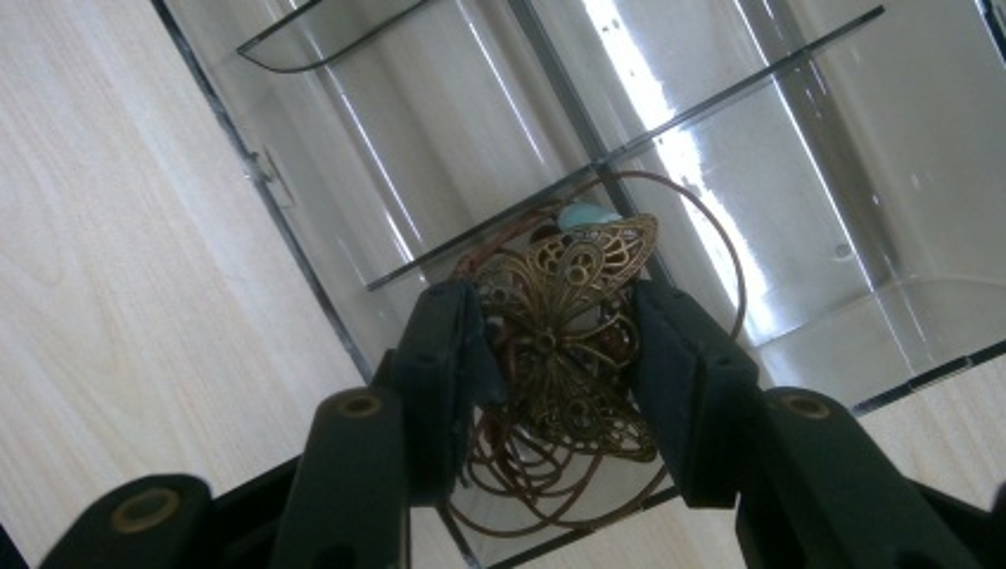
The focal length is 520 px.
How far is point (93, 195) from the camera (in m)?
0.148
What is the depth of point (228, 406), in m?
0.153
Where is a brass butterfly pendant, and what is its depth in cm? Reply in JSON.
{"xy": [554, 290], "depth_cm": 9.7}
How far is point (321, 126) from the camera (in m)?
0.140
